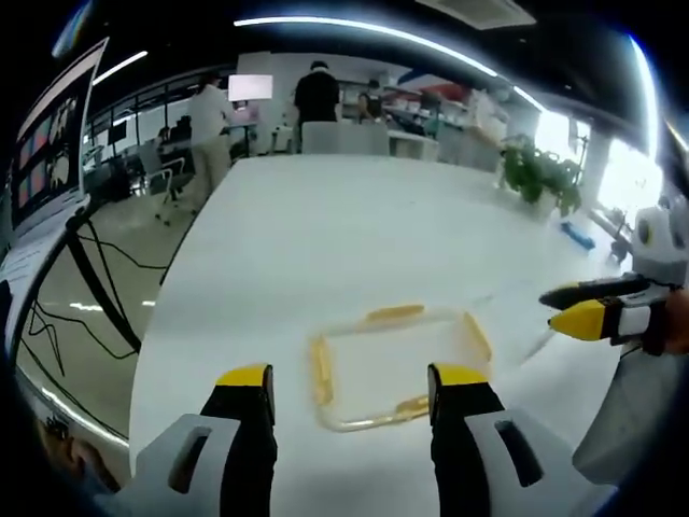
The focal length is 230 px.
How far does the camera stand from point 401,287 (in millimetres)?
302

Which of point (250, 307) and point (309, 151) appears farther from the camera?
point (309, 151)

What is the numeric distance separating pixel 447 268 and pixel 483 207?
0.422 m

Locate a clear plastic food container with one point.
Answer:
[396, 365]

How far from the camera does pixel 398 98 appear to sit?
3.161m

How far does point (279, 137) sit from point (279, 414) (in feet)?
9.029

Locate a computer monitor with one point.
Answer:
(54, 151)

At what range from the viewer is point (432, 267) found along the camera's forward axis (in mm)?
342

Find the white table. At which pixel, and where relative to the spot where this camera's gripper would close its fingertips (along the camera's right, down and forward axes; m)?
(345, 237), offset (-0.008, -0.089, 0.271)

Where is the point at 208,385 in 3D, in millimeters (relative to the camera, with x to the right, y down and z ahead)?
(-139, 122, 166)

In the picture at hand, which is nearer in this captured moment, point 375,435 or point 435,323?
point 375,435

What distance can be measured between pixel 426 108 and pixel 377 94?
0.858 metres

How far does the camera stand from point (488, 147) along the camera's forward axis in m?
1.210

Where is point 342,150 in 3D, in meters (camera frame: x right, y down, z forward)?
(-0.039, -0.506, 0.976)

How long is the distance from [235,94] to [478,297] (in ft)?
8.569

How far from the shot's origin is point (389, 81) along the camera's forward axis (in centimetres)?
313.3

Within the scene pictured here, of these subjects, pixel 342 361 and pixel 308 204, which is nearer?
pixel 342 361

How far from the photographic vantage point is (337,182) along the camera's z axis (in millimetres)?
650

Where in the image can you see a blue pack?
(576, 236)

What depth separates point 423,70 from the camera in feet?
9.780

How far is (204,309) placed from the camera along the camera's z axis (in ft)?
0.788

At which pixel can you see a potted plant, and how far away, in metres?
[538,172], 0.547 metres
